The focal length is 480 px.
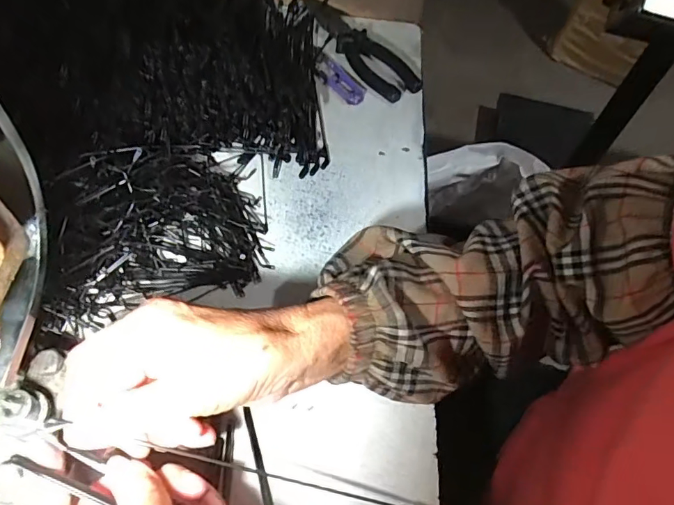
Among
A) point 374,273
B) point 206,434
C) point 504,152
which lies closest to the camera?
point 206,434

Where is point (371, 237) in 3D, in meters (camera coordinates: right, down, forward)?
(0.024, -0.010, 0.333)

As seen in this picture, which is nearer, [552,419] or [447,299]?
[447,299]

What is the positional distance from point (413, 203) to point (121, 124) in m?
0.240

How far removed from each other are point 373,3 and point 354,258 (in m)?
0.370

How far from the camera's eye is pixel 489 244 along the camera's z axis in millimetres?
303

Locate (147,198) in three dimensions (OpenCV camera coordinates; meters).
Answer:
(-0.132, -0.037, 0.334)

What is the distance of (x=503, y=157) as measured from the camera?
0.838 meters

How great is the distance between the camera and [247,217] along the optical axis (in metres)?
0.383

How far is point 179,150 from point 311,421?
0.230 metres

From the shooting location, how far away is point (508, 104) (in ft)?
5.226

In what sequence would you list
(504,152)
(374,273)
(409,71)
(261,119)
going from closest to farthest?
(374,273) < (261,119) < (409,71) < (504,152)

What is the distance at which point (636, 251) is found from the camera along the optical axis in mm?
254

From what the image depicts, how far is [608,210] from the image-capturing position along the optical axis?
27.4 cm

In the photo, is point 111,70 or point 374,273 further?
point 111,70

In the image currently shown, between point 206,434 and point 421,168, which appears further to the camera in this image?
point 421,168

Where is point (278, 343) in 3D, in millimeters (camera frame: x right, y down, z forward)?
(-30, 46, 240)

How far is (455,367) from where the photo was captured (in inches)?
11.80

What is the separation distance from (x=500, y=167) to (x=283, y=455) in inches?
27.93

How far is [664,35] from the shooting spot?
2.864 ft

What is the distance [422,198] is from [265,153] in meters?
0.142

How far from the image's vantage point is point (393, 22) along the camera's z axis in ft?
1.822

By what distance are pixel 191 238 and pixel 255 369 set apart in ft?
0.508
